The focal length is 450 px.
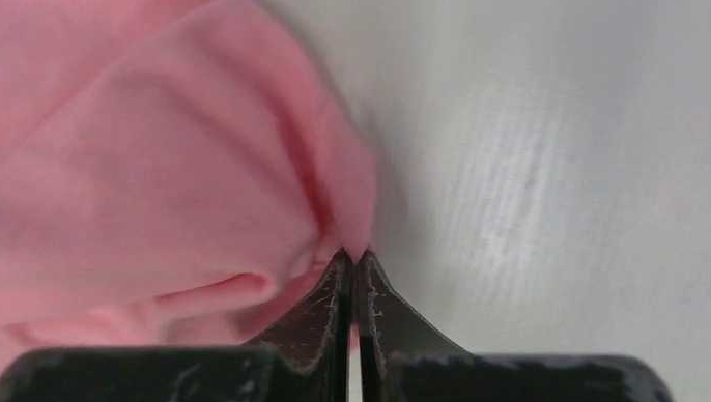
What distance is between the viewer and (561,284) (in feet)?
0.48

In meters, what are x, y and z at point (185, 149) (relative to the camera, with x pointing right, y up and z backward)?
(-0.051, 0.015, -0.135)

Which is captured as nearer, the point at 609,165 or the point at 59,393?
the point at 59,393

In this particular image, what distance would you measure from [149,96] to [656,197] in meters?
0.16

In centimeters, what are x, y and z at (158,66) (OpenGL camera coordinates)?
(-5.8, 3.9, -13.2)

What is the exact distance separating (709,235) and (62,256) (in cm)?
20.5

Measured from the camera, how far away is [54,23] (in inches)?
5.29

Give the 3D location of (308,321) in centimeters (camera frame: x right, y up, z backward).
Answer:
(-0.9, -2.4, -8.9)

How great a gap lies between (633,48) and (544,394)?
127 millimetres

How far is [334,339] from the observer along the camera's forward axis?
8.2 centimetres

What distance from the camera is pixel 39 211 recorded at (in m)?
0.14

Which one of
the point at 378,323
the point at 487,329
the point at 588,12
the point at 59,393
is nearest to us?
the point at 59,393

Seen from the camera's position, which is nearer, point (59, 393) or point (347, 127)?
point (59, 393)

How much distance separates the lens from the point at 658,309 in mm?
146

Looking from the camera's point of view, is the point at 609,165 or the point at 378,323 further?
the point at 609,165

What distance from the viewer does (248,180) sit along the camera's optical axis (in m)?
0.14

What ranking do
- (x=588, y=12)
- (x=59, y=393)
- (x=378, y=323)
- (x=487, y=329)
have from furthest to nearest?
(x=487, y=329)
(x=588, y=12)
(x=378, y=323)
(x=59, y=393)

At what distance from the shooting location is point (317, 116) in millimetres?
135

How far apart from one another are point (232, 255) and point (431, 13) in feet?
0.31

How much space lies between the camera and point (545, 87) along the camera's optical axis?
0.13 meters

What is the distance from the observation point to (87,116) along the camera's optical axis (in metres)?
0.14

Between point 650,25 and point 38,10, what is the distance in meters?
0.18

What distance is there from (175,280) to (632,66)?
154 mm
